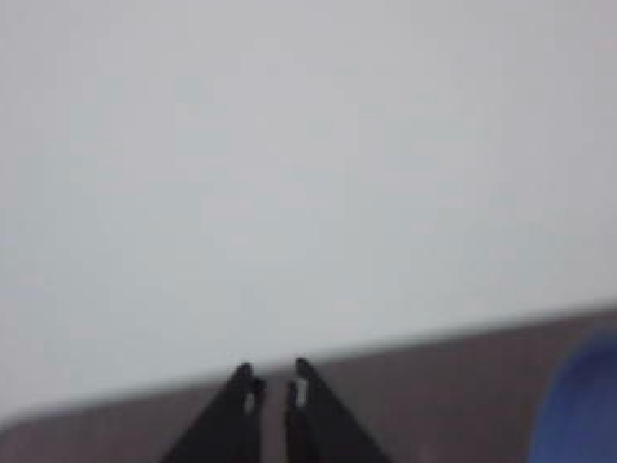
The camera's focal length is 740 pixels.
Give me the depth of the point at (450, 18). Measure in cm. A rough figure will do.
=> Around 70 cm.
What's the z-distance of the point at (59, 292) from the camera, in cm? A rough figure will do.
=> Around 76 cm.
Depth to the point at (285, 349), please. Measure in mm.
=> Around 796 mm.
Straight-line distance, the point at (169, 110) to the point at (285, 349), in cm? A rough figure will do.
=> Around 28 cm.
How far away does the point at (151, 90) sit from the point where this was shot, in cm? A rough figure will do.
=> Around 70 cm.
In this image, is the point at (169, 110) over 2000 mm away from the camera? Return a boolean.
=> False
